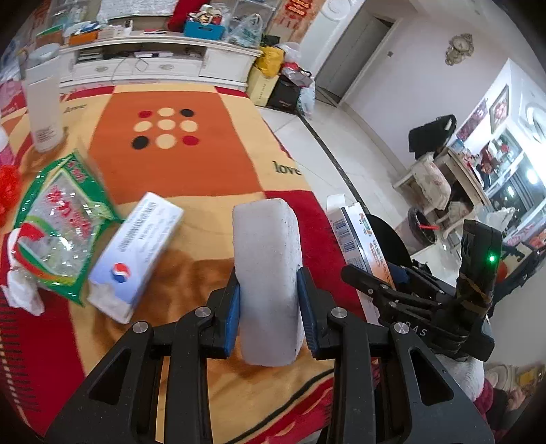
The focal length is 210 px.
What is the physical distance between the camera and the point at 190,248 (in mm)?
202

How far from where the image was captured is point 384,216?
148.1 centimetres

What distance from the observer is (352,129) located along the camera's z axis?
2.36 meters

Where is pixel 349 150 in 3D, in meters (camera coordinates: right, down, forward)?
(0.781, -0.712, 1.885)

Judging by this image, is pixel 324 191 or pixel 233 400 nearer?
pixel 233 400

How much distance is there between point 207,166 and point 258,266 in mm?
225

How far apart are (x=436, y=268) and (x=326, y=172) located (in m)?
1.44

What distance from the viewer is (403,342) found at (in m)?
0.05

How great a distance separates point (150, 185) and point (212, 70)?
155.5 centimetres

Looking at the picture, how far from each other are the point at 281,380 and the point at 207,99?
0.51m

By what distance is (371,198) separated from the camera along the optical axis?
1533 mm

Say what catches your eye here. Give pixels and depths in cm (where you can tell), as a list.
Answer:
- crinkly green-and-clear plastic packet [65, 219]
- chunky white foam block [266, 273]: 8.7 cm
- white-and-blue carton [137, 263]: 15.2 cm
- worktop [212, 161]: 28.6 cm
- crumpled white tissue [24, 294]

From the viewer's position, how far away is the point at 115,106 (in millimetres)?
274

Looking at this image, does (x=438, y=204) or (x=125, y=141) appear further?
(x=438, y=204)

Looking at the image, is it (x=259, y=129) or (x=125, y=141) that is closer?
(x=125, y=141)

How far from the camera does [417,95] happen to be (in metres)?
1.71

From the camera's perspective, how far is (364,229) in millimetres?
201

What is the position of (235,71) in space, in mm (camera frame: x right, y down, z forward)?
(-277, -1197, 1334)
